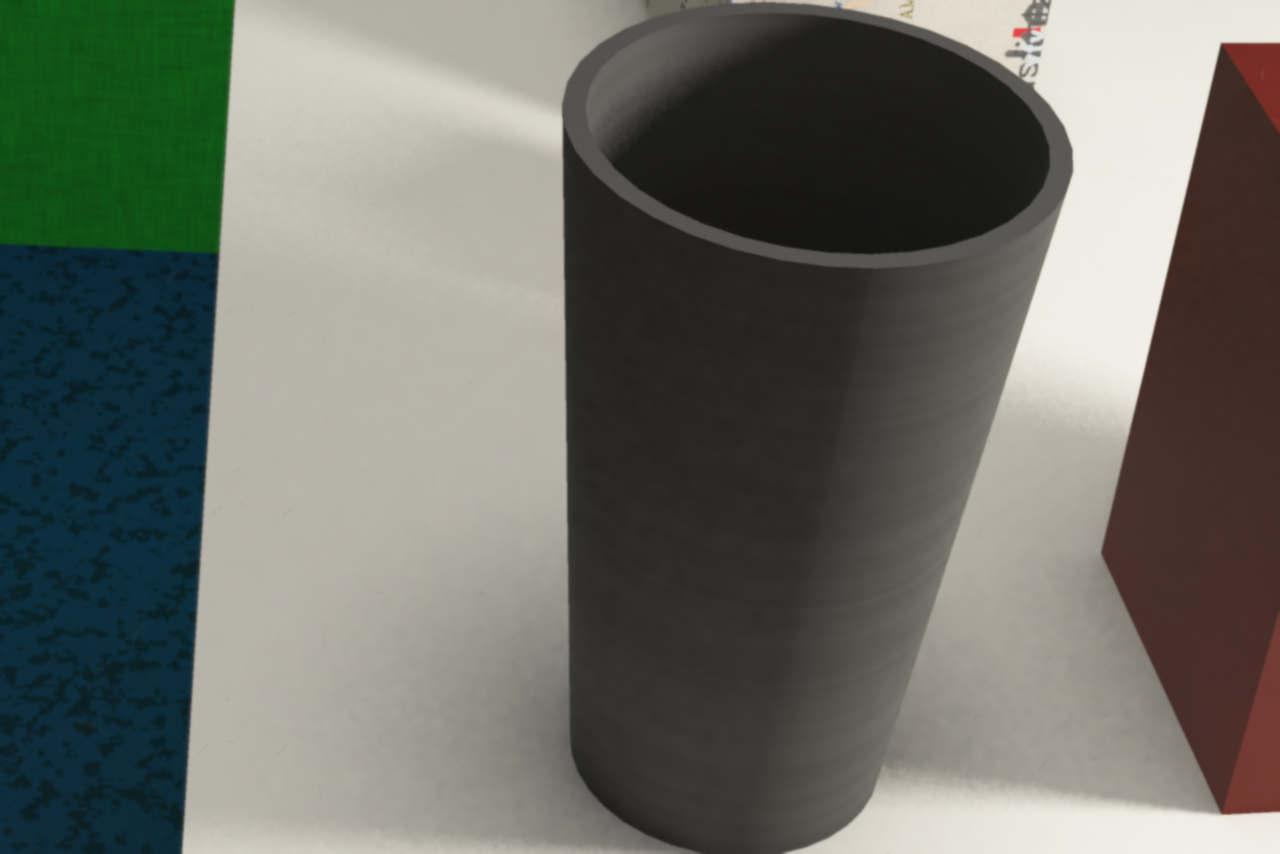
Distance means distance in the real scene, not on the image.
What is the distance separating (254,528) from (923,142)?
0.13 metres

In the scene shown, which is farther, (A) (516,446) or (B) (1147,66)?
(B) (1147,66)

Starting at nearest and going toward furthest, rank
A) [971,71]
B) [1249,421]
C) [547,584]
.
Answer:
[971,71]
[1249,421]
[547,584]

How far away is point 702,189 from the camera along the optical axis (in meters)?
0.42

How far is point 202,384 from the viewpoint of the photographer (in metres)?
1.21

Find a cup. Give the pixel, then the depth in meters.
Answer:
(778, 393), 0.378 meters

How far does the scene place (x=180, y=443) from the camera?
3.853 ft

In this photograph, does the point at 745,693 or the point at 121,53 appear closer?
the point at 745,693

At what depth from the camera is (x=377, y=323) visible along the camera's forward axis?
1.749 feet

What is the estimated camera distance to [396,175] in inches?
22.55

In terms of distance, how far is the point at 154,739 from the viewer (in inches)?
40.94

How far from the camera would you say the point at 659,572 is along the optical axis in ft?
1.33

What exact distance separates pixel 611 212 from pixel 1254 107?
0.11 meters

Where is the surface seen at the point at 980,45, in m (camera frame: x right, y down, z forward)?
(0.064, -0.072, 0.583)

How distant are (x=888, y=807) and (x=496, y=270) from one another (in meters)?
0.15

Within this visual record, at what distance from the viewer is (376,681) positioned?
0.46 metres

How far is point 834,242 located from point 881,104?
2.2cm

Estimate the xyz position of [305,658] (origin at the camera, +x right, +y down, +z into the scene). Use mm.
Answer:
(-50, 35, 460)
